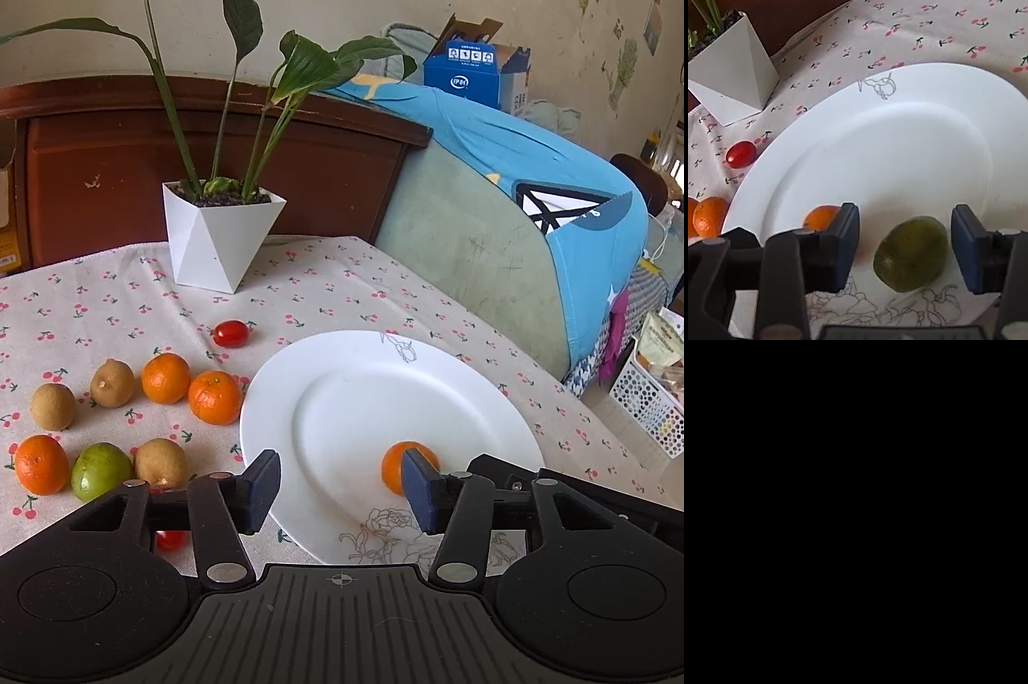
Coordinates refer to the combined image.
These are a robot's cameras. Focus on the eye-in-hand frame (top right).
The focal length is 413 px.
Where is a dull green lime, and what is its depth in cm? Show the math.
Position in the image: (910, 253)
Edge pixels: (890, 231), (938, 278)
Size in pixels = sqrt((938 - 890)^2 + (278 - 231)^2) = 67 px
Physical size ≈ 2.9 cm
Depth = focal length * physical size / size in pixels = 413 * 2.9 / 67 = 17.9 cm
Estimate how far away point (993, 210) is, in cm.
18.2
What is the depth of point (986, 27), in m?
0.312
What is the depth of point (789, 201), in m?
0.257
